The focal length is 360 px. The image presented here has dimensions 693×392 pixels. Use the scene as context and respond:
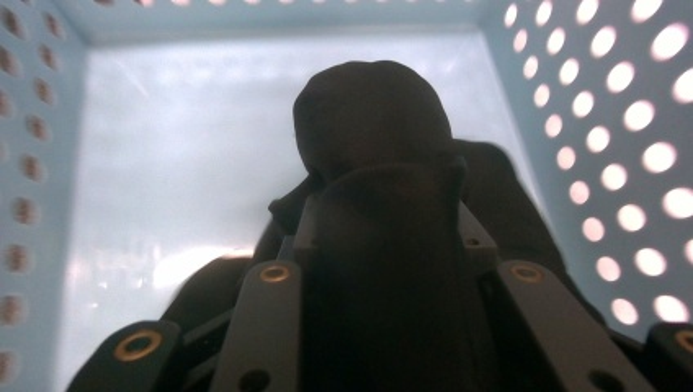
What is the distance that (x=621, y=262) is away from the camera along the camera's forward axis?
0.412 feet

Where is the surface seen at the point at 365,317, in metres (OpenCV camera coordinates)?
(0.003, 0.023, 0.066)

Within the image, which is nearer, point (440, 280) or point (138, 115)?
point (440, 280)

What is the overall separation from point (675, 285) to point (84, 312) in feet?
0.648

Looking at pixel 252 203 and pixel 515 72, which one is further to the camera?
pixel 515 72

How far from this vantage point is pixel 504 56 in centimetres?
17.6

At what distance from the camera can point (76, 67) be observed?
5.69 inches

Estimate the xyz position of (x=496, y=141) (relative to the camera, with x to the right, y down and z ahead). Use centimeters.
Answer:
(7.2, -2.7, 17.1)

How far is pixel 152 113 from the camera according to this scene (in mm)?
153

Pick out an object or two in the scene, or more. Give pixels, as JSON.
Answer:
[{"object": "bunched black cloth", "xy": [371, 123]}]

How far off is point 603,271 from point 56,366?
0.198m

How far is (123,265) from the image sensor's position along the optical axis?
0.132 meters

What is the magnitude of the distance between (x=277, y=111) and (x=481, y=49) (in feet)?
0.370

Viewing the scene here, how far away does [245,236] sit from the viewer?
0.465 feet

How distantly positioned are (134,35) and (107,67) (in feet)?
0.063

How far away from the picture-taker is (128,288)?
0.130m

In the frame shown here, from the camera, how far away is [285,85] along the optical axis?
0.166 m

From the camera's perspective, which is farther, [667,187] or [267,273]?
[667,187]
